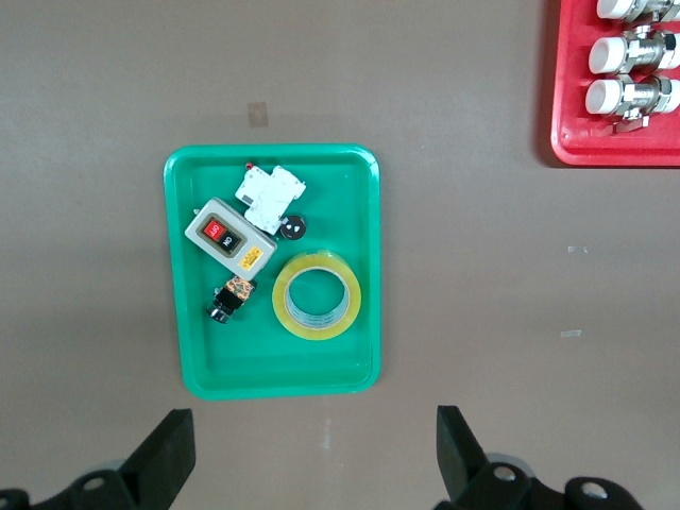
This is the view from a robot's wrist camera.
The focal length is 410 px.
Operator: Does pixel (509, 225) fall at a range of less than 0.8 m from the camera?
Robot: yes
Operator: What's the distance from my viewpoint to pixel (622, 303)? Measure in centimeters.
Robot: Looks like 60.3 cm.
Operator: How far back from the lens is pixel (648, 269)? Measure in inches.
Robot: Maybe 23.5 in.
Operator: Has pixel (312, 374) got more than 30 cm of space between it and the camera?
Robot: yes
